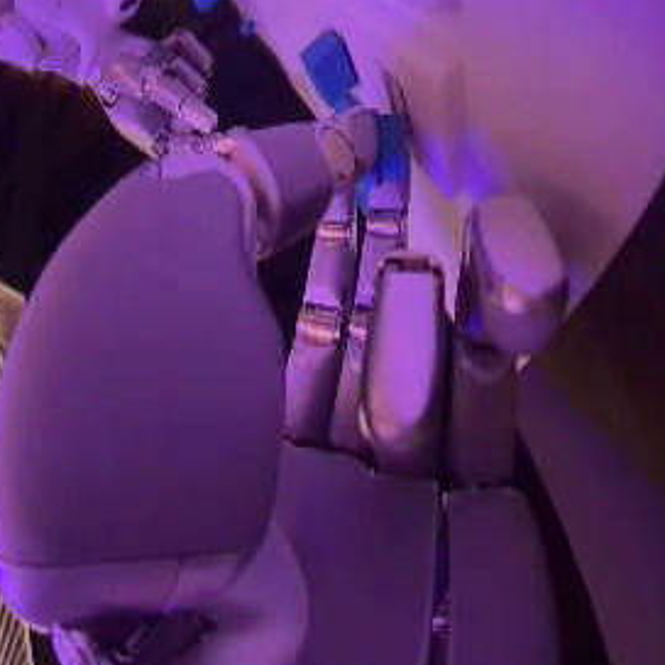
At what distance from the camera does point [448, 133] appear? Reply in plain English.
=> I'd estimate 9.2 centimetres.
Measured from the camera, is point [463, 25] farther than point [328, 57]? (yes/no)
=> No.
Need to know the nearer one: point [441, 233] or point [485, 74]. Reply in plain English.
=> Point [485, 74], by the look of it.
